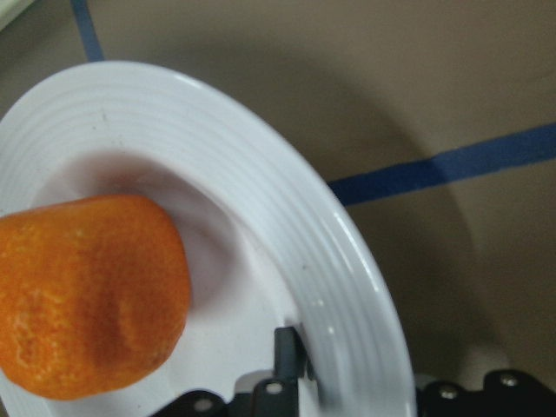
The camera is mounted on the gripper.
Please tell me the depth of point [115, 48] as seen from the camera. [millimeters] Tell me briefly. It's roughly 178mm from the lens.
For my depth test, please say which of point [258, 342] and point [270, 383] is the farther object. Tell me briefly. Point [258, 342] sits farther back.
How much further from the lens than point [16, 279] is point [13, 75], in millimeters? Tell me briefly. Roughly 82mm.
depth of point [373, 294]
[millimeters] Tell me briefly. It's 112mm away.
